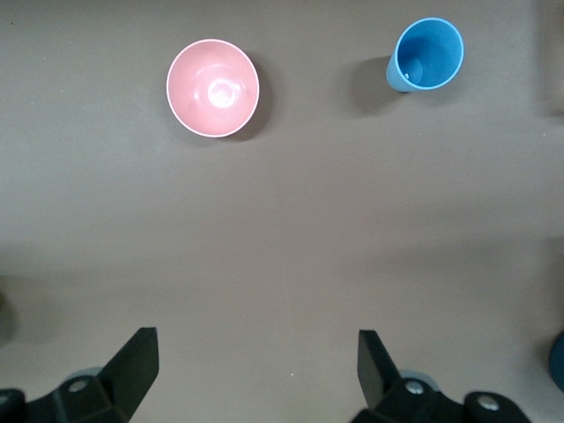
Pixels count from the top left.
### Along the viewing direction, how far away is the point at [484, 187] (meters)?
0.541

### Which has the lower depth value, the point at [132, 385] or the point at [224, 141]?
point at [132, 385]

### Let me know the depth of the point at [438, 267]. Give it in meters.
0.569

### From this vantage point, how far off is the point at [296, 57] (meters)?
0.523

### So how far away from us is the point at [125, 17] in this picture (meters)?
0.528

